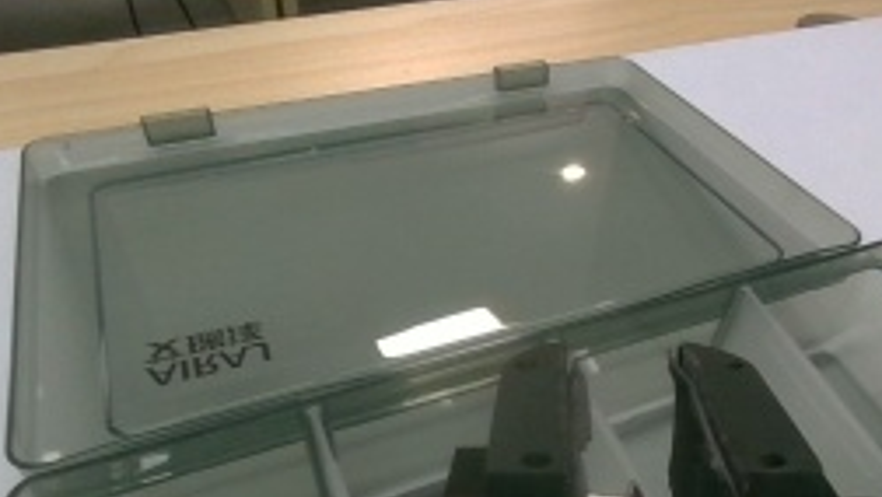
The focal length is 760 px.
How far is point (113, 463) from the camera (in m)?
0.131
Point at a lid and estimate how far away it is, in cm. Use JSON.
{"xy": [267, 246], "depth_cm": 21.0}
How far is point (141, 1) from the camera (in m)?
1.164
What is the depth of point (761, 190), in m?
0.237
